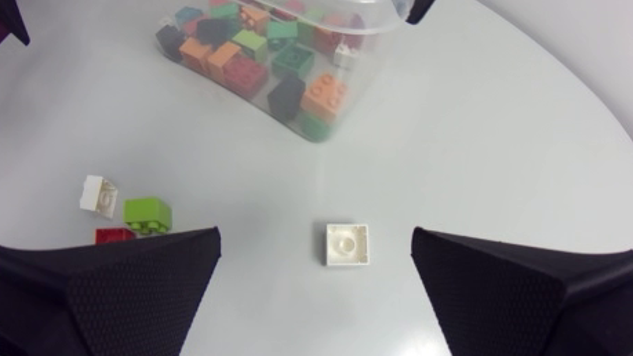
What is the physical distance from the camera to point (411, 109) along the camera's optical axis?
307mm

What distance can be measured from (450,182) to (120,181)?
0.31 m

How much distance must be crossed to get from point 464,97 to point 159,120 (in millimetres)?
330

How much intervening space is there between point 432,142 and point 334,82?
0.15m

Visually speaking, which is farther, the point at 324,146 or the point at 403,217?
the point at 324,146

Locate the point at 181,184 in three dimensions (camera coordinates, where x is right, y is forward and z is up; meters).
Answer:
(-0.121, 0.263, -0.007)

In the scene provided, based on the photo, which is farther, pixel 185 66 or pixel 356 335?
pixel 185 66

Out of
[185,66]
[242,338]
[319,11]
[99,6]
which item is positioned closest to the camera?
[319,11]

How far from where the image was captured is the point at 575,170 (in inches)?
11.57

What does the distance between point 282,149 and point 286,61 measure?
101 mm

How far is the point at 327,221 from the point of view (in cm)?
25.9

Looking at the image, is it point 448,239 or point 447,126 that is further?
point 447,126

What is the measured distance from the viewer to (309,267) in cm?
24.4

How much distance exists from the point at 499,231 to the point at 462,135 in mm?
105

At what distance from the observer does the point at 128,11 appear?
35.2 centimetres

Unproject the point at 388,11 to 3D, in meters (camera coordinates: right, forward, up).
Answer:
(0.031, 0.119, 0.071)

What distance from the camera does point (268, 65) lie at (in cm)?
21.2

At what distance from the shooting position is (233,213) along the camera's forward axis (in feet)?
0.84

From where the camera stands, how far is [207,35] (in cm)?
22.0

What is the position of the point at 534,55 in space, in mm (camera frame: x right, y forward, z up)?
(331, 365, 179)

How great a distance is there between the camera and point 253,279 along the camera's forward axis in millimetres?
237

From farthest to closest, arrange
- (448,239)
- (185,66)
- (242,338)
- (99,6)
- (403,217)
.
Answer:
(99,6) → (185,66) → (403,217) → (242,338) → (448,239)

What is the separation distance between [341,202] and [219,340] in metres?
0.15
